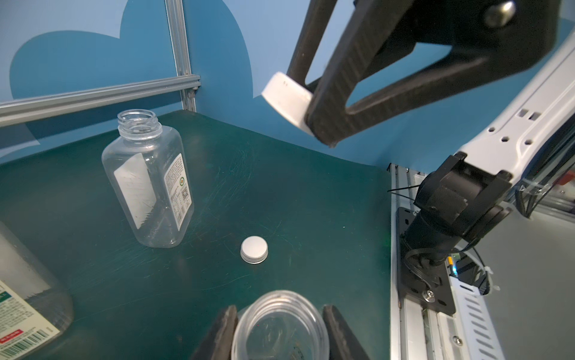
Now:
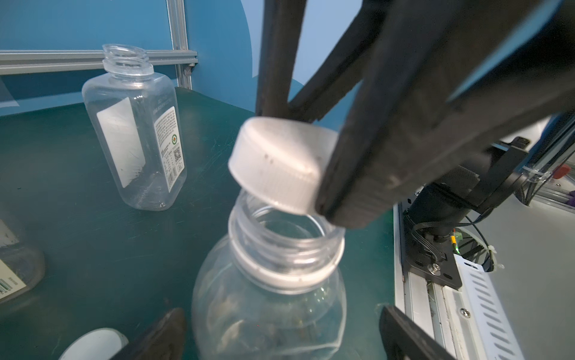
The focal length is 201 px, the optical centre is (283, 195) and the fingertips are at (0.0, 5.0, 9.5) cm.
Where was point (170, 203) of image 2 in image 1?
[179, 239]
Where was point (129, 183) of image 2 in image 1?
[142, 224]
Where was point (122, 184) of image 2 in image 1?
[137, 226]
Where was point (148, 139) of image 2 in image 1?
[160, 192]
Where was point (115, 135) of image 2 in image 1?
[130, 190]
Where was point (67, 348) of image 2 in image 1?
out of view
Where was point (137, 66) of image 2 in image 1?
[148, 130]
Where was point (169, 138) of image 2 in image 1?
[177, 182]
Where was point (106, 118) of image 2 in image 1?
[122, 178]
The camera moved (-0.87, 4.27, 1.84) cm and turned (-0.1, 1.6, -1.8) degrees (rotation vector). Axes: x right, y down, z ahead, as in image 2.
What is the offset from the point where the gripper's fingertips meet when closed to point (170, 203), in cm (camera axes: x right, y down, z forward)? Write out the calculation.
Match in image 1: (179, 239)
Lens distortion: small, but non-square pixels can throw off triangulation
Depth by eye: about 25.4 cm
Right of the camera = (x - centre x) * depth / focal length = (170 - 283) * 25.4 / 201 = -14.3 cm
Down from the camera = (y - centre y) * depth / focal length = (203 - 195) * 25.4 / 201 = 1.0 cm
From the fingertips = (right, down, depth) - fingertips = (-14.3, 1.0, 25.4) - (0.0, 5.0, 9.5) = (-14.3, -4.0, 15.9) cm
Between the fingers? no
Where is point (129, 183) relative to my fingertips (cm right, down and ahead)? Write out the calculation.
Match in image 1: (142, 224)
Lens distortion: small, but non-square pixels can throw off triangulation
Depth by eye: about 22.5 cm
Right of the camera = (x - centre x) * depth / focal length = (129 - 283) * 22.5 / 201 = -17.2 cm
Down from the camera = (y - centre y) * depth / focal length = (183 - 195) * 22.5 / 201 = -1.3 cm
From the fingertips = (right, down, depth) - fingertips = (-17.2, -1.3, 22.5) - (0.0, 5.0, 9.5) = (-17.2, -6.3, 13.0) cm
Between the fingers? no
